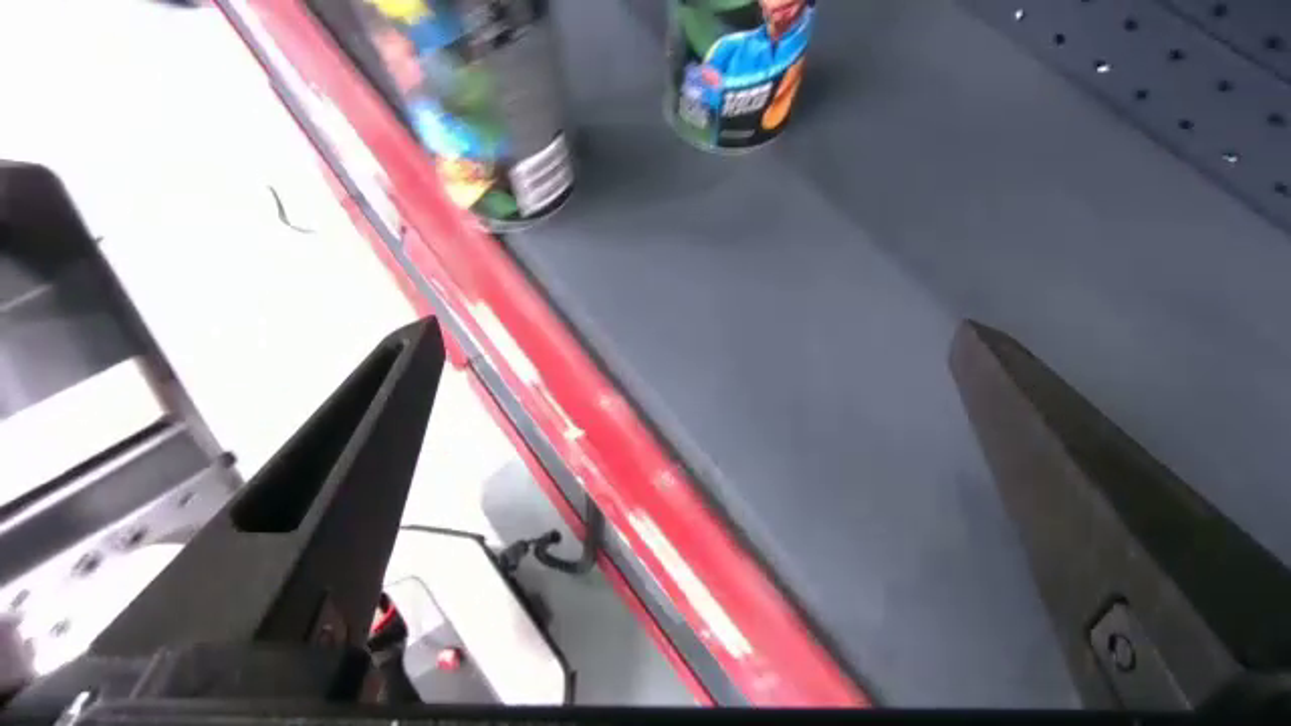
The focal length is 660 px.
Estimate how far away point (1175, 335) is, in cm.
29.4
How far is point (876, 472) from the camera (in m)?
0.27
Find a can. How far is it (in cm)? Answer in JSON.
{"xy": [737, 39], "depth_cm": 26.4}
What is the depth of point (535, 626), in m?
0.95
